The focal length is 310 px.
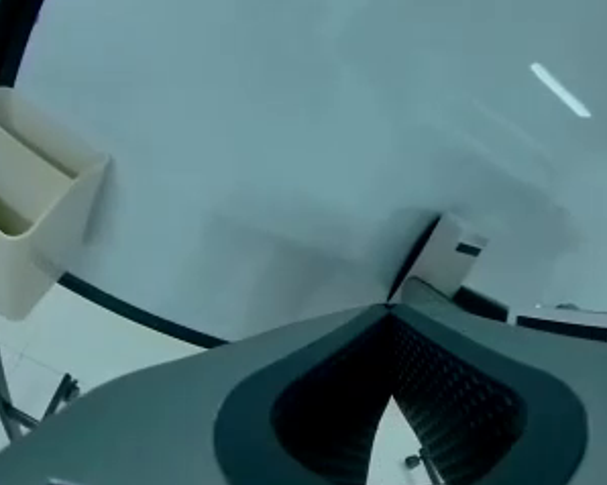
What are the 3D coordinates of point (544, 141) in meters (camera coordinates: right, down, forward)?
(0.248, -0.092, 0.243)

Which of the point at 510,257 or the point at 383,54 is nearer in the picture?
the point at 383,54

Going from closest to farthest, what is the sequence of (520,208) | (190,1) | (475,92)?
(190,1)
(475,92)
(520,208)

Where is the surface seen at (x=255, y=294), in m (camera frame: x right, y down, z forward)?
(-0.045, 0.049, 0.311)

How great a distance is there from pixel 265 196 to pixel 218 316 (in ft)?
0.456

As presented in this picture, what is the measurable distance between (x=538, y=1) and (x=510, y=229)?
247 millimetres

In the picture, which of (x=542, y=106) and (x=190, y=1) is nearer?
(x=190, y=1)

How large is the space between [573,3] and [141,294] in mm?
524

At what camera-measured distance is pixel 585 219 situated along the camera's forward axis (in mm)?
301

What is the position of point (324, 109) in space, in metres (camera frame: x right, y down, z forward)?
(0.013, -0.101, 0.222)

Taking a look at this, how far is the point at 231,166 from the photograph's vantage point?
0.245m

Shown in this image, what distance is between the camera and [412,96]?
21.7cm

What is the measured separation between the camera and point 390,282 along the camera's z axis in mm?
313

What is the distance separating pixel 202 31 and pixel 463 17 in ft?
0.690

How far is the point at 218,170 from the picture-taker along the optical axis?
0.808 feet

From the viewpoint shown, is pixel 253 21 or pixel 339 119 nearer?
pixel 253 21

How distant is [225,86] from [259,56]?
34mm

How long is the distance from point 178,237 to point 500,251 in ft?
1.078

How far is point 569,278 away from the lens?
353 mm

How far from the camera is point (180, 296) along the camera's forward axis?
12.21 inches

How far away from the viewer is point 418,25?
0.612 ft

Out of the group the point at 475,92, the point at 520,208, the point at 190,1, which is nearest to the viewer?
the point at 190,1

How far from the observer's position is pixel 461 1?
174 millimetres
